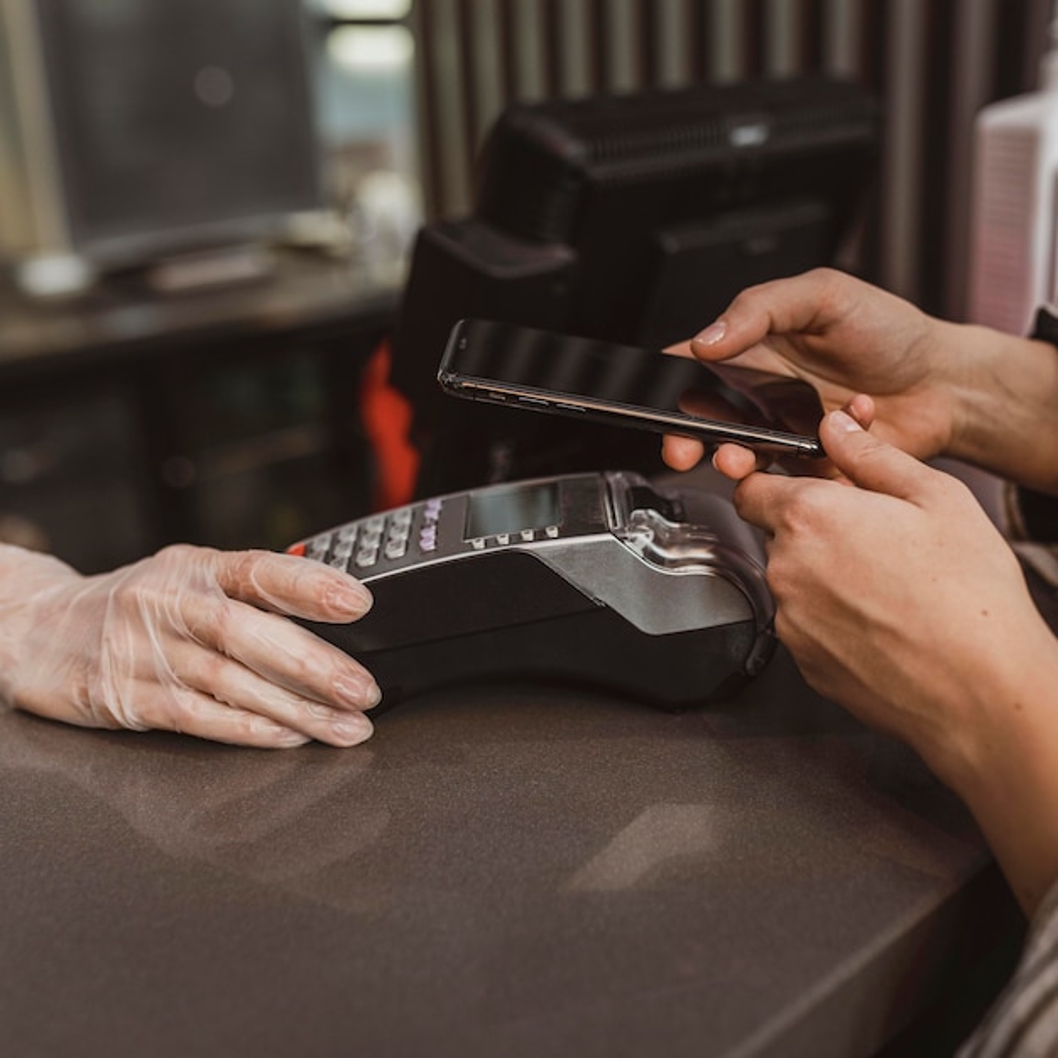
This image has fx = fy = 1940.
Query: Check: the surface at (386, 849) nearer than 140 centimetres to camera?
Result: yes
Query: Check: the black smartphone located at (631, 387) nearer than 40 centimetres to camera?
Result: no
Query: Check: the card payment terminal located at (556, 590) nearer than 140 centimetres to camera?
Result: yes
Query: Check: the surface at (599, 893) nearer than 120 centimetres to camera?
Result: yes
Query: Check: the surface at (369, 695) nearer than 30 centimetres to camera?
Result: no
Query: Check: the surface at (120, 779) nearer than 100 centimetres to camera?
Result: yes
